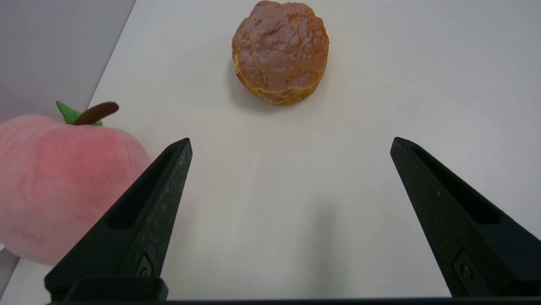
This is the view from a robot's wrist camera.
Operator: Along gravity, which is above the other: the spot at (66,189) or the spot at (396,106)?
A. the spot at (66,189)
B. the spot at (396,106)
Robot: A
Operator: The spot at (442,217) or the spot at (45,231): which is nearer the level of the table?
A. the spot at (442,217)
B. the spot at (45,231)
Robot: B
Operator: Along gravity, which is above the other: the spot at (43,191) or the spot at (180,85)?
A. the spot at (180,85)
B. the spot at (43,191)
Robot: B
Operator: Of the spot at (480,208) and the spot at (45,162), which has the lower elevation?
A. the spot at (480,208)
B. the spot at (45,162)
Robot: B
